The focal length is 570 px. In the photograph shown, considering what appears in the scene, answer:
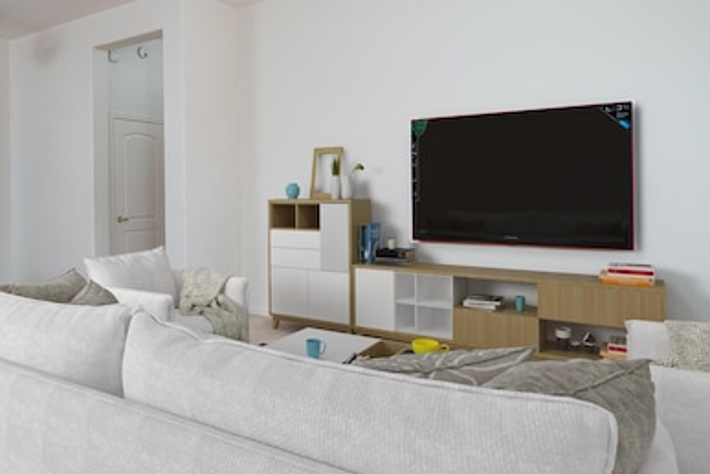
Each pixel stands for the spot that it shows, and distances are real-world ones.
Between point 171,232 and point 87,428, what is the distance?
11.3 ft

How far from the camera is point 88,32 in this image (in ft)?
15.5

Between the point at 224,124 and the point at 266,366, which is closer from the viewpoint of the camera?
the point at 266,366

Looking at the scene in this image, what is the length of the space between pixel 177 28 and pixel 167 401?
3791 mm

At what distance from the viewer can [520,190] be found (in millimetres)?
3797

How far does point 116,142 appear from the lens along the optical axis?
17.1 feet

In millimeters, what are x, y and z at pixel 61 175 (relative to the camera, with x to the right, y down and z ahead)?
(-2751, -569, 5036)

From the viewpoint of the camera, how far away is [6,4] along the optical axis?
4.27 m

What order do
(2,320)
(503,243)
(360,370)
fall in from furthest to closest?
1. (503,243)
2. (2,320)
3. (360,370)

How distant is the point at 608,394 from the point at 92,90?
16.0ft

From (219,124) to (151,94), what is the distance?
1.58 meters

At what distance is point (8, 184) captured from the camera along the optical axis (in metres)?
5.42

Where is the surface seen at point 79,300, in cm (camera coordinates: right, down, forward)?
(-101, 23, 201)

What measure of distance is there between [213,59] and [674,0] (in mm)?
3168

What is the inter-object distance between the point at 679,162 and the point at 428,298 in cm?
168

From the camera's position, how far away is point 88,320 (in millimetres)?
1295

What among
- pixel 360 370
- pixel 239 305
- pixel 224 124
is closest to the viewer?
pixel 360 370

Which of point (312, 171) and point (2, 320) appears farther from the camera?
point (312, 171)

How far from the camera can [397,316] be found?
157 inches

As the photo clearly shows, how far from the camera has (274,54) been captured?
4.65m

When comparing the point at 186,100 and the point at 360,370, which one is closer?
the point at 360,370

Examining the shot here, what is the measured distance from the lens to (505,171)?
383 cm

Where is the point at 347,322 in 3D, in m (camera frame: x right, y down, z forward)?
(-0.07, 0.59, 4.16)
